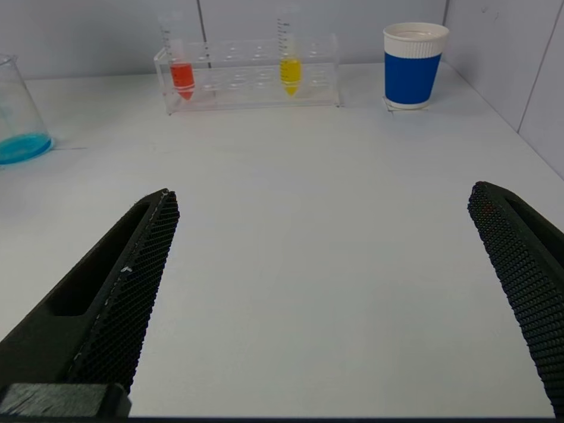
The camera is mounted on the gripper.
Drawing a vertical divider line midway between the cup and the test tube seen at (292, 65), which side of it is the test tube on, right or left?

left

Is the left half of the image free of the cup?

yes

